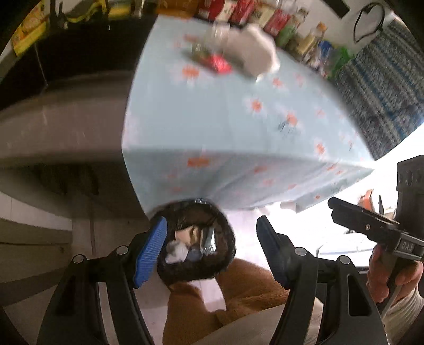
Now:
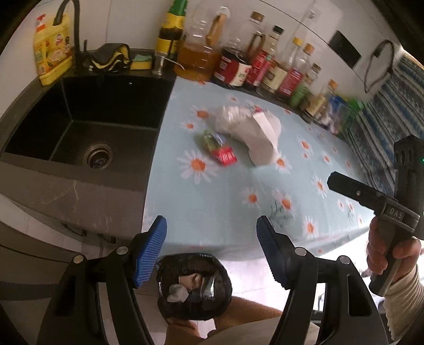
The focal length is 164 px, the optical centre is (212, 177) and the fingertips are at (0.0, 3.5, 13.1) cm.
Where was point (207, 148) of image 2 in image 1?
[198, 58]
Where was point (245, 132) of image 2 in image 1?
[240, 44]
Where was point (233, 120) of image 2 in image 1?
[225, 35]
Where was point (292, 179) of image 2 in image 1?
[292, 100]
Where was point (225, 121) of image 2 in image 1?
[216, 38]
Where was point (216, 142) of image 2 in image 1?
[209, 51]
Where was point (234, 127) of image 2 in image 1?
[227, 41]
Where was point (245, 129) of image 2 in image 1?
[239, 41]
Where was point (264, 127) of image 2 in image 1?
[260, 38]
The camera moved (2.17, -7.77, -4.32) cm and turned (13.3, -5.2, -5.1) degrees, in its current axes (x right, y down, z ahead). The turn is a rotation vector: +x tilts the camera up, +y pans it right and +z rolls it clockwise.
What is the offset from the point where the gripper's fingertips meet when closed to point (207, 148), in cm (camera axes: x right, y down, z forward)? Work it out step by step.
Match in image 1: (198, 58)
Lens distortion: too large to triangulate
Estimated depth ≈ 28.7 cm
Right of the camera = (x - centre x) * depth / focal length = (207 - 212) * 28.7 / 164 = -0.9 cm
Down from the camera = (y - centre y) * depth / focal length = (148 - 177) * 28.7 / 164 = -5.1 cm
From the fingertips = (right, down, depth) - fingertips = (-0.9, -5.1, 28.7) - (0.0, 3.5, 13.1) = (-0.9, -8.6, 15.6) cm
Between the fingers? no
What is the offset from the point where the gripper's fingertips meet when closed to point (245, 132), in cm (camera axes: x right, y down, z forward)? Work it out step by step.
Match in image 1: (240, 44)
Lens distortion: too large to triangulate
Estimated depth ≈ 26.7 cm
Right of the camera ≈ 5.6 cm
Down from the camera ≈ -7.7 cm
From the fingertips = (right, down, depth) - fingertips = (5.6, -7.7, 26.7) - (0.0, 3.5, 13.1) = (5.6, -11.2, 13.6) cm
Between the fingers? no
